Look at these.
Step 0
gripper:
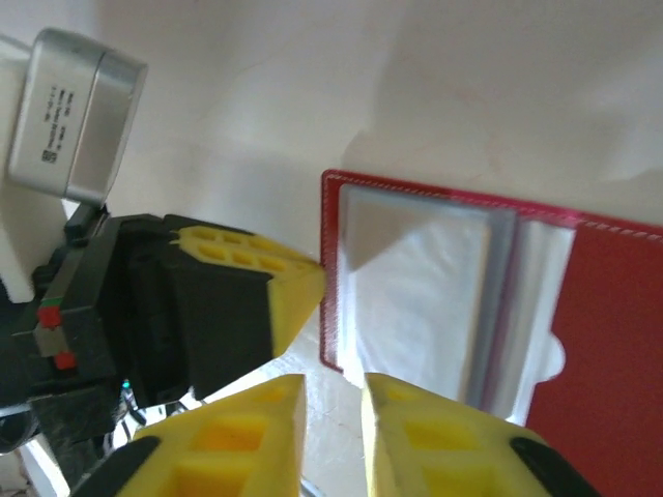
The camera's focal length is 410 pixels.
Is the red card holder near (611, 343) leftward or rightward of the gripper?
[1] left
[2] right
2
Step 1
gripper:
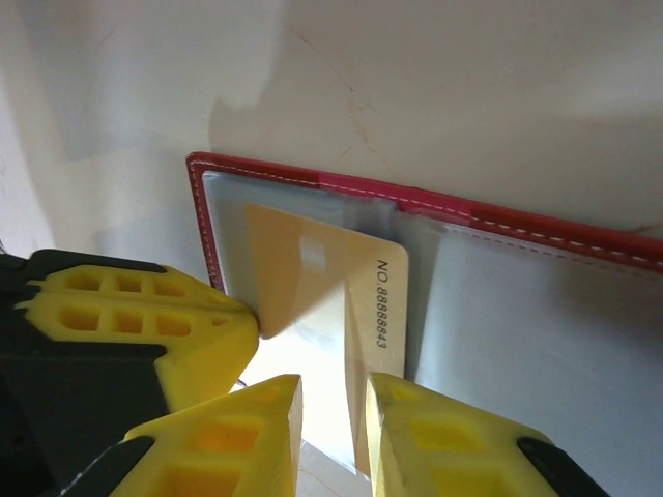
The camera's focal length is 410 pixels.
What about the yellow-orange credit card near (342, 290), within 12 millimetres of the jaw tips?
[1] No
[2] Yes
1
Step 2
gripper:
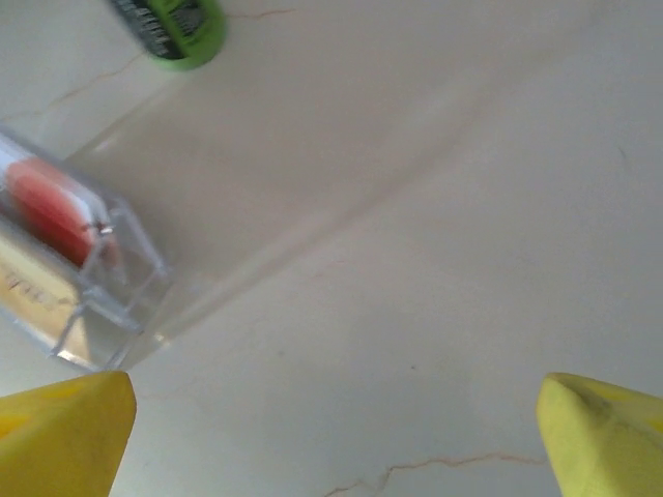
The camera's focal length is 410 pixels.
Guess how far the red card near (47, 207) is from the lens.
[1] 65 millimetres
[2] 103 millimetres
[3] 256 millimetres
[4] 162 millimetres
4
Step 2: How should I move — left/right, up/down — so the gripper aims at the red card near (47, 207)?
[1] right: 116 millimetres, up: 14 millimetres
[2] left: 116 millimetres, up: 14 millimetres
2
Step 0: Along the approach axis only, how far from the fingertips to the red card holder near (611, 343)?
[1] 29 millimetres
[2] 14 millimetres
1
